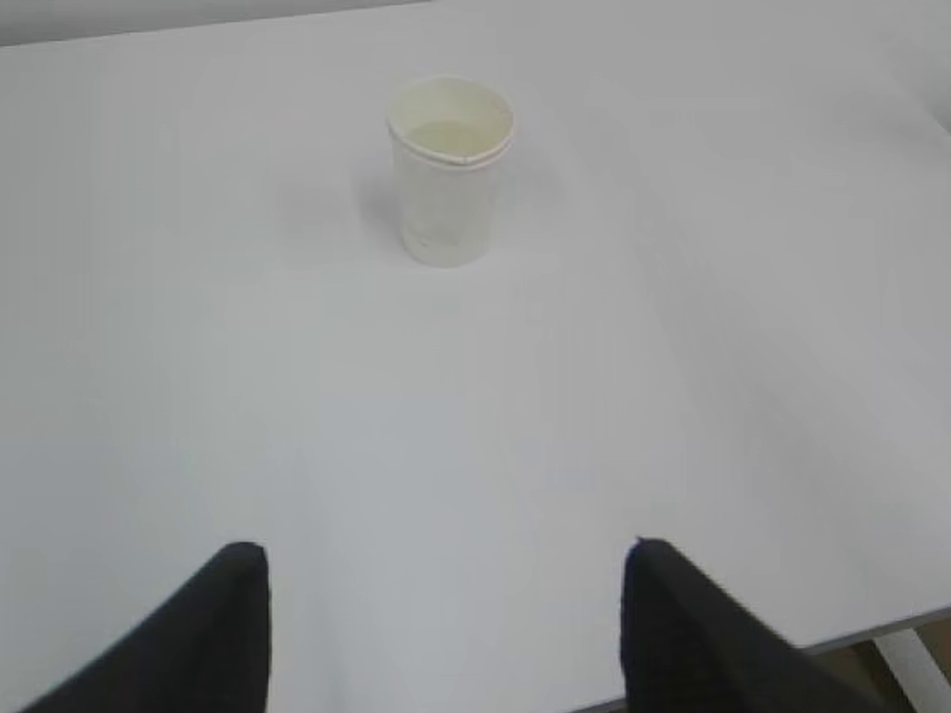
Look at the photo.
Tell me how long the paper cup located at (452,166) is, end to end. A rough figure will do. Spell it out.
One hundred five millimetres.
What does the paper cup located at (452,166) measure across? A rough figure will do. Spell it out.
Fifty-seven millimetres.
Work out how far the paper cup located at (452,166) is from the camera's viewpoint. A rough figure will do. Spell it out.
Four hundred thirty-seven millimetres.
